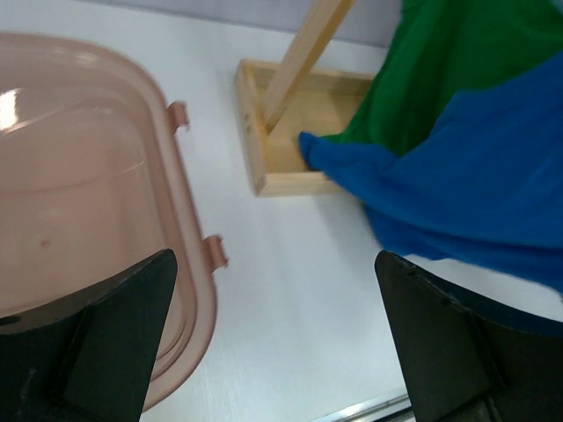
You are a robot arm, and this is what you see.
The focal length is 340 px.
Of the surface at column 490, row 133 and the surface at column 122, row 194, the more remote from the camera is the surface at column 122, row 194.
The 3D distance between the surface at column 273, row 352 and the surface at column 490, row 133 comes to 14.8 in.
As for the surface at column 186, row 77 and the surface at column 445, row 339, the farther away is the surface at column 186, row 77.
